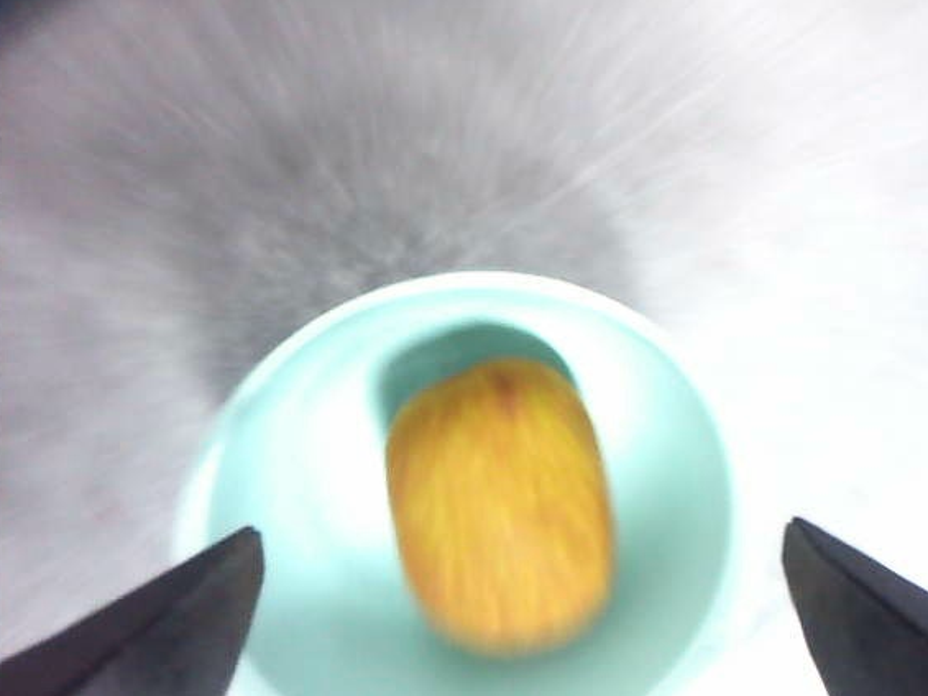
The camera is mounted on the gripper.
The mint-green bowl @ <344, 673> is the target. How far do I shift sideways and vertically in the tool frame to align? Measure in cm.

Left 4.7cm and down 6.8cm.

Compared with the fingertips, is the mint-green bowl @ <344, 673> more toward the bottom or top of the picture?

Bottom.

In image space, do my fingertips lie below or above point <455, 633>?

Above.

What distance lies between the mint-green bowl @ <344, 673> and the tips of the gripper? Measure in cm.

9.3cm.

